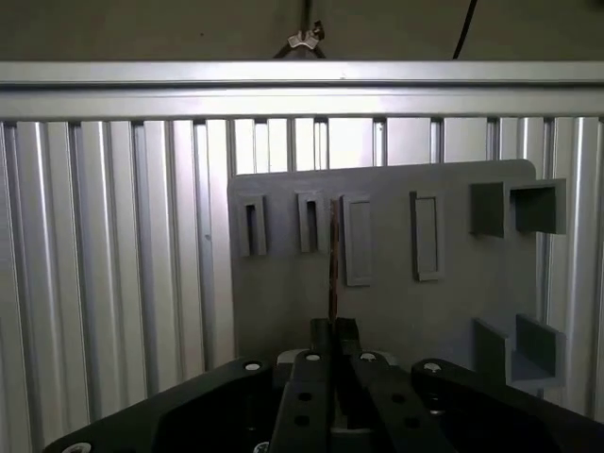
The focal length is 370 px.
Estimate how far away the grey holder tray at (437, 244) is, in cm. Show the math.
True span ≈ 20.8 cm
Edge pixels: (232, 274), (535, 274)
Span in pixels = 535 − 232 = 303 px
Distance from the camera = focal length × true span ÷ span in pixels = 370 × 20.8 ÷ 303 = 25.4 cm
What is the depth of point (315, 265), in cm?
24.6
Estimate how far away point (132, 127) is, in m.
0.241
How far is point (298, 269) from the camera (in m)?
0.245
